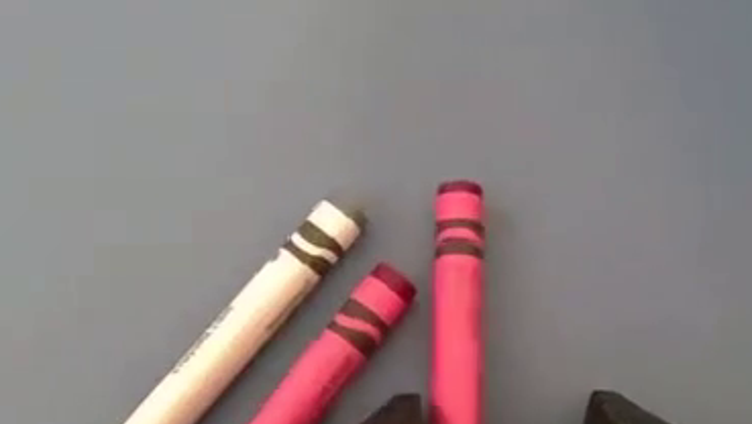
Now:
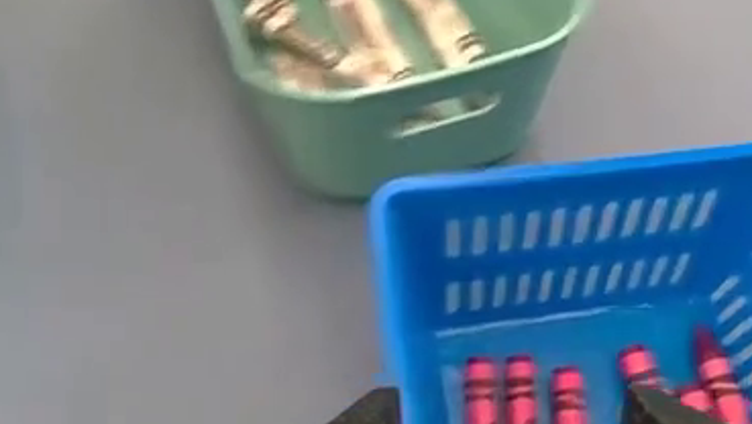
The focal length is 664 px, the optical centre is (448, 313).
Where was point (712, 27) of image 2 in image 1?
out of view
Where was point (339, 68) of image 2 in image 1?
out of view
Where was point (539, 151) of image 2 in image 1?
out of view
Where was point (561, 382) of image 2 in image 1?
out of view
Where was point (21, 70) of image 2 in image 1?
out of view
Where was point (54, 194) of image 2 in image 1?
out of view
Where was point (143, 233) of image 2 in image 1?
out of view
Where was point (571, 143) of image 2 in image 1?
out of view
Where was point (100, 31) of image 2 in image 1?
out of view
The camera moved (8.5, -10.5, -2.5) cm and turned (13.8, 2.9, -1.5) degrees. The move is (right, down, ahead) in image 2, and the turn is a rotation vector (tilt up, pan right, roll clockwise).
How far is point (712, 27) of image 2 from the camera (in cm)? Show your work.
Match in image 1: out of view, so can't triangulate
Depth by eye ≈ 27.5 cm
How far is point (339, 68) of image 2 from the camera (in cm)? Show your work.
Match in image 1: out of view, so can't triangulate
Depth by eye ≈ 24.1 cm
